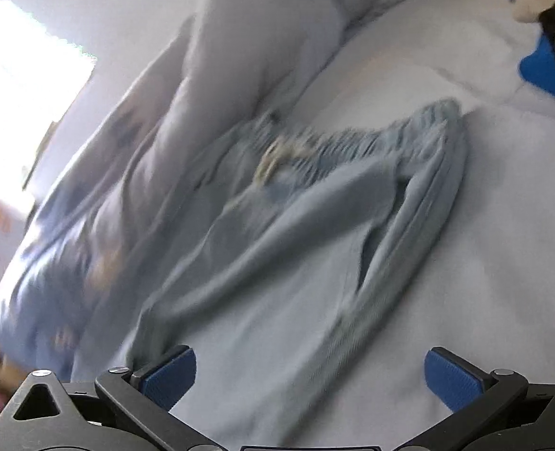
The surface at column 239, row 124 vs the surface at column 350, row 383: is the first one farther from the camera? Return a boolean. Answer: True
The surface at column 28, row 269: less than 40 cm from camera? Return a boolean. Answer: False
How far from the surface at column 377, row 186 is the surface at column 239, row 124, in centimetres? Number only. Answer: 37.2
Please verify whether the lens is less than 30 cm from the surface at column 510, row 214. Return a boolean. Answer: True
